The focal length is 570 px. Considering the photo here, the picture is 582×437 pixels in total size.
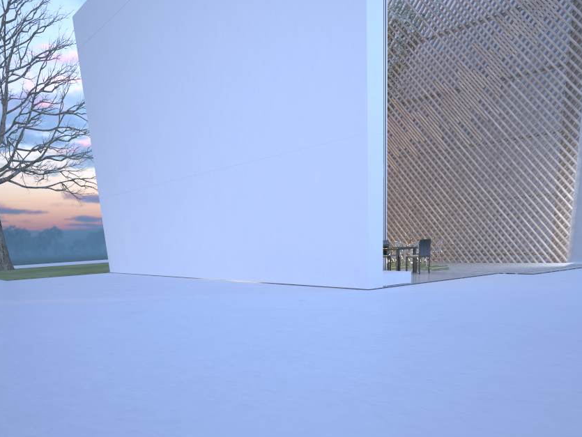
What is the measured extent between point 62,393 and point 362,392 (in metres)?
1.19

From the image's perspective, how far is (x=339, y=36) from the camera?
20.0 ft

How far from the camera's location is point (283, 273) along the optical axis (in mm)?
6945

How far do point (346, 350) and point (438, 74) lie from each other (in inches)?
312

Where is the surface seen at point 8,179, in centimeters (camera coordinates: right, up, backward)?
(-742, 91, -1648)

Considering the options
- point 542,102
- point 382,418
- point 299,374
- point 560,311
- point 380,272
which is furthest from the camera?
point 542,102

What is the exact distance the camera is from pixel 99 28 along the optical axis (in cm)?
1104

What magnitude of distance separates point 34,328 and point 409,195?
23.9 feet

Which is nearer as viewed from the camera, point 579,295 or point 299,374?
point 299,374

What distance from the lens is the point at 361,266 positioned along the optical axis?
584cm

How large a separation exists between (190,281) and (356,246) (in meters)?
3.23

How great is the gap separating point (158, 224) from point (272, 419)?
8.34 m

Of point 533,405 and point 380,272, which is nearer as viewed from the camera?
point 533,405

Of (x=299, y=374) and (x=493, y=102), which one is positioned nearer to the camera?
(x=299, y=374)

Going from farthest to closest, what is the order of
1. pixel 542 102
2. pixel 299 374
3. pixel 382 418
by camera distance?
pixel 542 102, pixel 299 374, pixel 382 418

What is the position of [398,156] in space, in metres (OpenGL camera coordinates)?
(1.78, 0.94, -10.45)

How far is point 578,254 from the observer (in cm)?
912

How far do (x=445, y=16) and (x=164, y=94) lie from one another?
423cm

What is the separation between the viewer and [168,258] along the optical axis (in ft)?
31.4

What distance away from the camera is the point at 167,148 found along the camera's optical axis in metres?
9.27

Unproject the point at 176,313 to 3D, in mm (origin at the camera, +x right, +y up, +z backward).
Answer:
(-910, -724, -4605)

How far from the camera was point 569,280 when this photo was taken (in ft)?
18.8

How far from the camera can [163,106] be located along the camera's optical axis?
30.4ft
